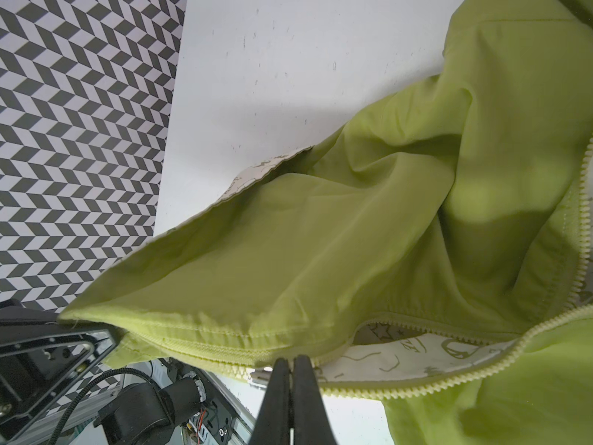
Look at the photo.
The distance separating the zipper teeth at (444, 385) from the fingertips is 0.089 m.
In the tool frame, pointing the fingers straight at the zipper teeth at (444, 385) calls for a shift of 0.083 m right and 0.029 m down.
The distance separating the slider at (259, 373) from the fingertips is 0.030 m.
